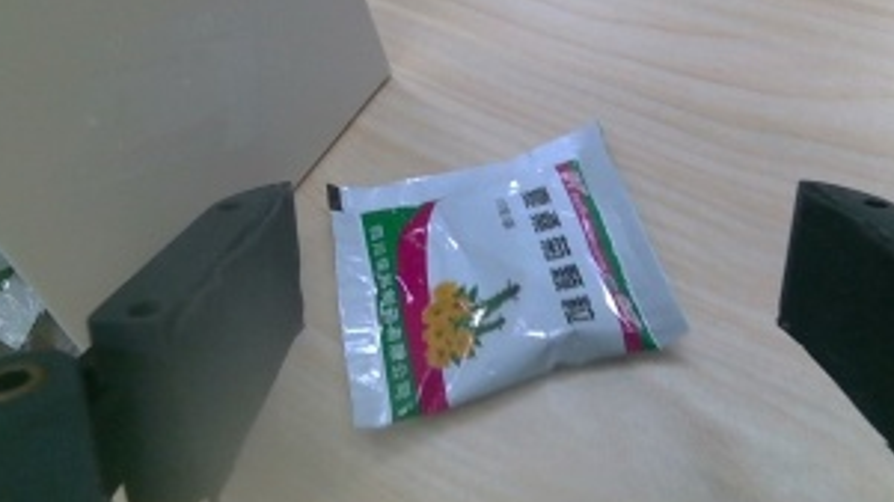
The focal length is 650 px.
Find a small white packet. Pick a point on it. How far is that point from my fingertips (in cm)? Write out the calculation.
Where the fingertips would meet: at (537, 215), depth ~ 11.2 cm
Small white packet: at (503, 280), depth ~ 16.2 cm
Ahead = object depth - fingertip depth = 16.2 - 11.2 = 5.0 cm
Right of the fingertips ~ -0.4 cm
Down from the fingertips ~ 1.9 cm
Distance = sqrt(ahead**2 + right**2 + down**2) = sqrt(5.0**2 + (-0.4)**2 + 1.9**2) = 5.4 cm
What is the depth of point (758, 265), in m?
0.163
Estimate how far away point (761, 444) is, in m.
0.140
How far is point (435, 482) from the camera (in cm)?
14.6
